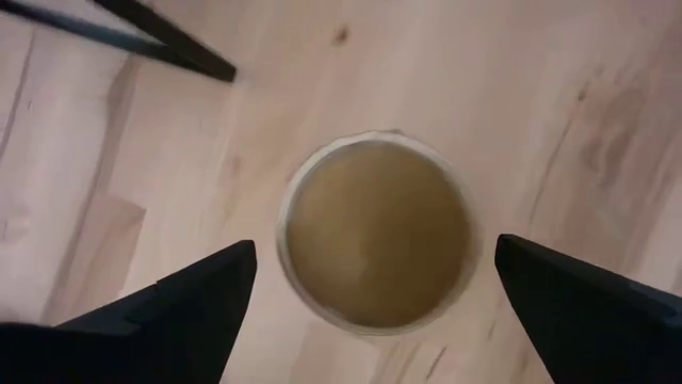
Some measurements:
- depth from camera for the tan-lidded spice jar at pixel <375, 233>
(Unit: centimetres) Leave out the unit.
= 20.8
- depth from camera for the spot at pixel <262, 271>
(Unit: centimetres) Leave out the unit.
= 21.9
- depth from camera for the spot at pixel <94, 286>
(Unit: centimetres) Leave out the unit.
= 23.8
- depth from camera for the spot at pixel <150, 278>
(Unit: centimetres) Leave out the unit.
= 23.1
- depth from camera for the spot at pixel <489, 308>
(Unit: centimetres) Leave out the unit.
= 19.8
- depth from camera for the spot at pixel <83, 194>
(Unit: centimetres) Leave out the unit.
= 23.9
